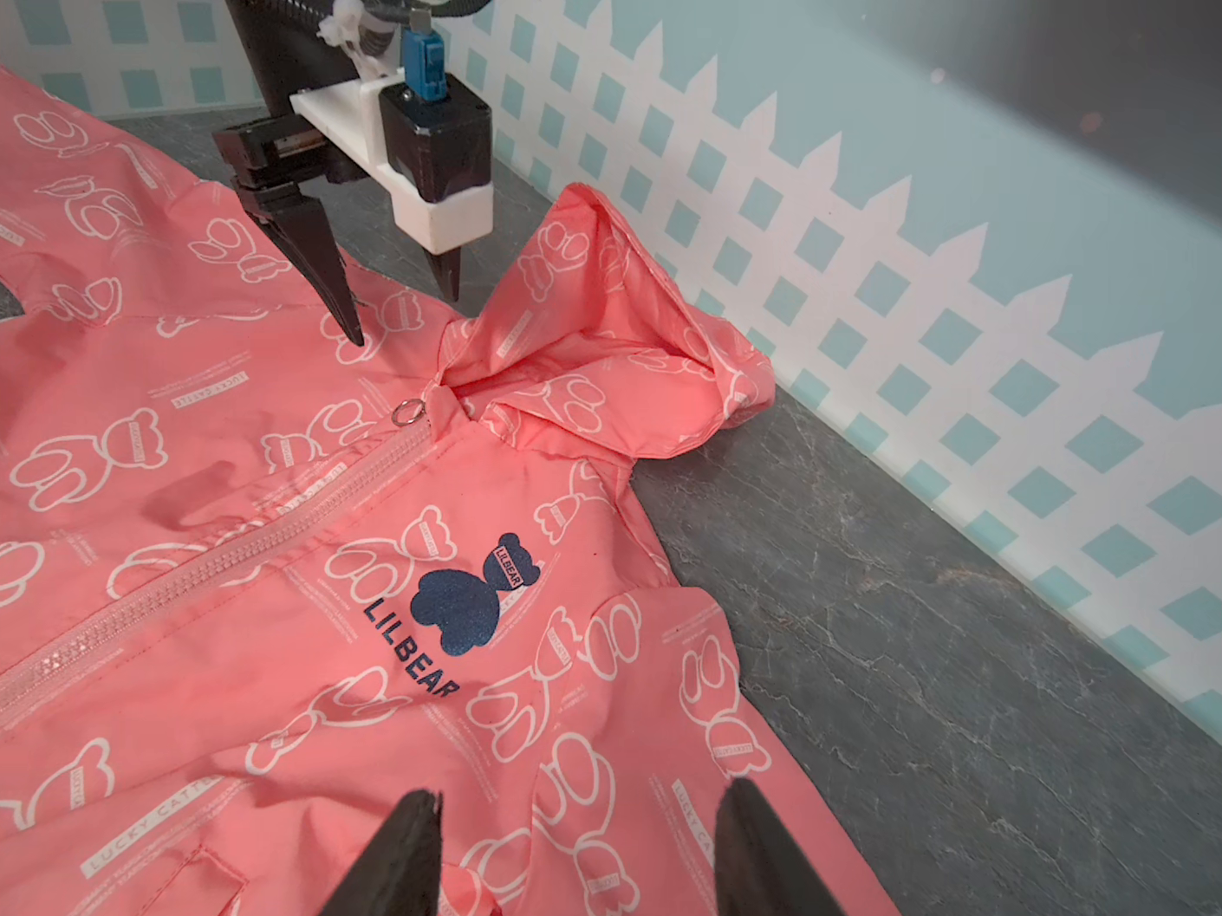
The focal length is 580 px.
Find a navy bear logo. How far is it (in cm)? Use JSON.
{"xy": [453, 600], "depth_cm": 30.6}
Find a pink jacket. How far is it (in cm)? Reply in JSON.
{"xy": [193, 575], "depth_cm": 27.4}
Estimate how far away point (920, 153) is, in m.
0.415
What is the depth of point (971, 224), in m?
0.412
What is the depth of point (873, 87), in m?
0.417
